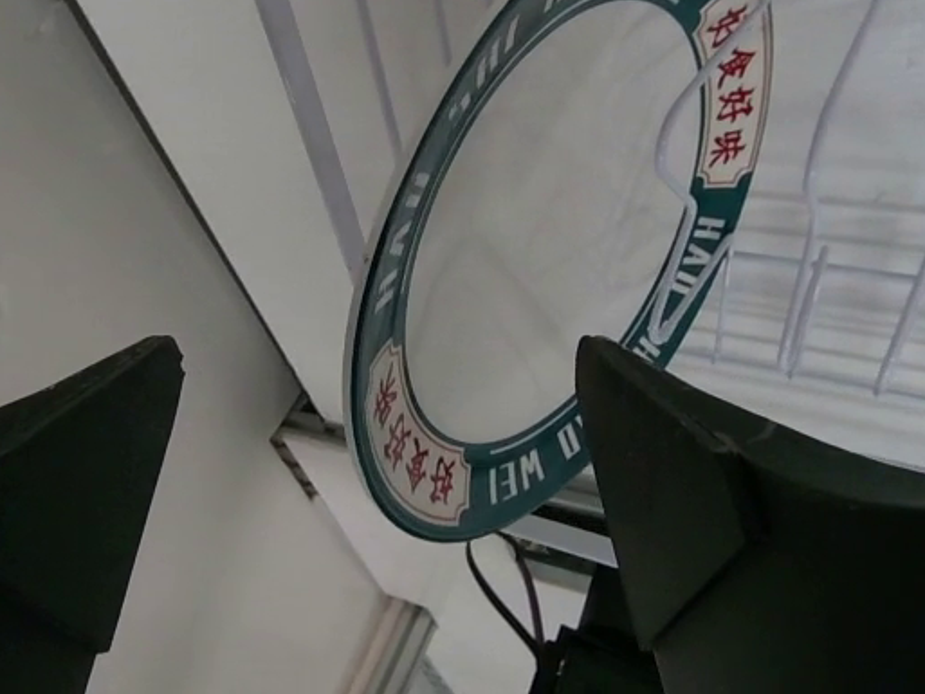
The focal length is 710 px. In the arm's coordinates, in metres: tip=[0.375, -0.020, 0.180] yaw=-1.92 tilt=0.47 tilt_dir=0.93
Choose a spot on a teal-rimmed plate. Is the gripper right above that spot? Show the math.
Teal-rimmed plate: at (540, 193)
Going straight down, the gripper lands at: (372, 351)
Offset right in the image ~ 0.015 m
Offset up in the image ~ 0.000 m
Image right, in the arm's axes = (cos(yaw), sin(yaw)) = (cos(-1.92), sin(-1.92)) = (-0.342, -0.940)
Image up, in the arm's axes = (-sin(yaw), cos(yaw)) = (0.940, -0.342)
Move = offset right * image right + offset up * image up = 0.015 * (-0.342, -0.940) + 0.000 * (0.940, -0.342) = (-0.005, -0.014) m
New position = tip + move = (0.375, -0.020) + (-0.005, -0.014) = (0.370, -0.034) m
Distance to move = sqrt((-0.005)**2 + (-0.014)**2) = 0.015 m
Lined up (within 0.02 m)? 0.015 < 0.02, so yes
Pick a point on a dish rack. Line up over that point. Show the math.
Dish rack: at (846, 247)
Going straight down, the gripper lands at: (372, 351)
Offset right in the image ~ 0.111 m
Offset up in the image ~ -0.060 m (measured in the arm's xy plane; from this camera angle, the point appears above the landing spot)
Image right, in the arm's axes = (cos(yaw), sin(yaw)) = (cos(-1.92), sin(-1.92)) = (-0.342, -0.940)
Image up, in the arm's axes = (-sin(yaw), cos(yaw)) = (0.940, -0.342)
Move = offset right * image right + offset up * image up = 0.111 * (-0.342, -0.940) + (-0.060) * (0.940, -0.342) = (-0.094, -0.084) m
New position = tip + move = (0.375, -0.020) + (-0.094, -0.084) = (0.281, -0.104) m
Distance to move = sqrt((-0.094)**2 + (-0.084)**2) = 0.126 m
Lined up already (within 0.02 m)? 0.126 >= 0.02, so no
